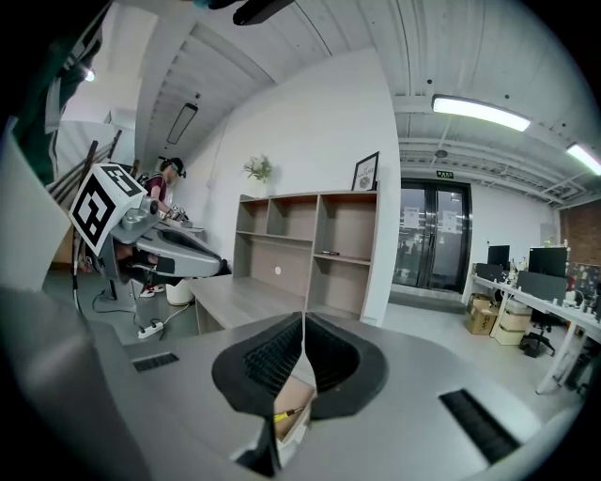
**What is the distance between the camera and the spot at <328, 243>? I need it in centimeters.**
73.2 cm

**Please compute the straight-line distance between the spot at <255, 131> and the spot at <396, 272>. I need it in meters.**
3.471 m

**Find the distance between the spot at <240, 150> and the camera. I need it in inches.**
49.1 in

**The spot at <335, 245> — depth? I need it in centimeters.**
71.6 cm

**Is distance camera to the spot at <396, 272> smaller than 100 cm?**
No

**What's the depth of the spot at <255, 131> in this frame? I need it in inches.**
45.2 in

